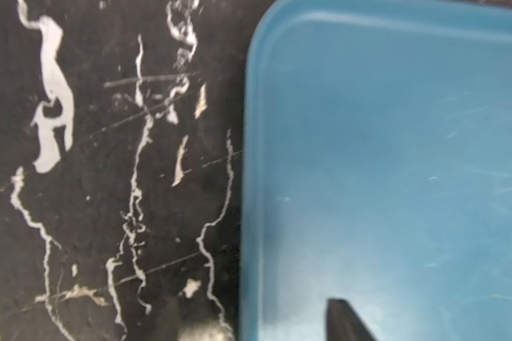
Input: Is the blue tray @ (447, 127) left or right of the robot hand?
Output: right
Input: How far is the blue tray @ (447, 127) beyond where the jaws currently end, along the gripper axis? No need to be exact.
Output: 7 cm
